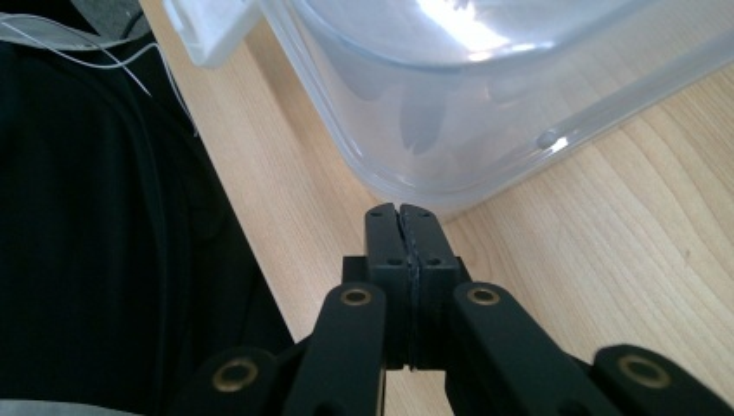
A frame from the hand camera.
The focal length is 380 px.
<question>distance from camera to pixel (189, 371)?
A. 26.7 cm
B. 13.7 cm</question>
<answer>A.</answer>
<question>distance from camera to the box wall near (450, 130)?
A. 38.4 cm
B. 22.3 cm</question>
<answer>B.</answer>
<question>distance from camera to pixel (186, 278)?
A. 9.8 cm
B. 16.3 cm
C. 27.0 cm
D. 5.9 cm</question>
<answer>C.</answer>
<question>distance from camera to pixel (515, 71)?
A. 39.7 cm
B. 23.2 cm</question>
<answer>B.</answer>
<question>distance from camera to pixel (203, 221)?
A. 52.8 cm
B. 93.3 cm
C. 29.8 cm</question>
<answer>C.</answer>
<question>distance from camera to pixel (317, 162)?
A. 24.1 cm
B. 43.5 cm
C. 78.5 cm</question>
<answer>A.</answer>
<question>Estimate the distance from the camera to pixel (419, 191).
A. 22.6 cm
B. 14.9 cm
C. 52.3 cm
D. 34.4 cm</question>
<answer>A.</answer>
